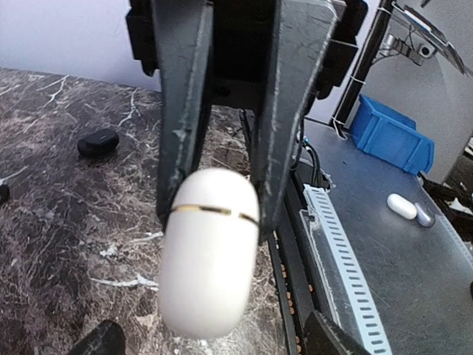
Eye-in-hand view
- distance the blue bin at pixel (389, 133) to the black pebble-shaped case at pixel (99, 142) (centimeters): 64.9
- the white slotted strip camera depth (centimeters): 32.2
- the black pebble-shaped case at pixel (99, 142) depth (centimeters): 36.7
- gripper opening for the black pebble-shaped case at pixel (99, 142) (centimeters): 3.3
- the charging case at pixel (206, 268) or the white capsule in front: charging case
